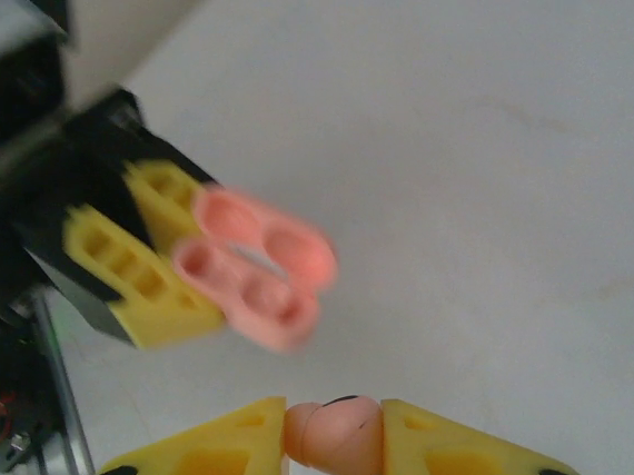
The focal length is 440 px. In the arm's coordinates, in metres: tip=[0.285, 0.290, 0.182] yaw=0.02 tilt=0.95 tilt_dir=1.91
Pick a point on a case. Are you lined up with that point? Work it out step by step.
Case: pixel (253, 271)
Going straight down, the gripper lands at: (336, 421)
Gap right in the picture ≈ -0.047 m
Gap up in the picture ≈ 0.055 m
Picture right, in the arm's axes = (cos(yaw), sin(yaw)) = (cos(0.02), sin(0.02)) = (1.000, 0.020)
Picture up, in the arm's axes = (-sin(yaw), cos(yaw)) = (-0.020, 1.000)
Move = gap right × picture right + gap up × picture up = -0.047 × (1.000, 0.020) + 0.055 × (-0.020, 1.000) = (-0.048, 0.054) m
New position = tip + move = (0.285, 0.290) + (-0.048, 0.054) = (0.237, 0.344) m
Distance to move = √((-0.048)² + 0.054²) = 0.072 m
Lined up (within 0.02 m)? 0.072 ≥ 0.02, so no
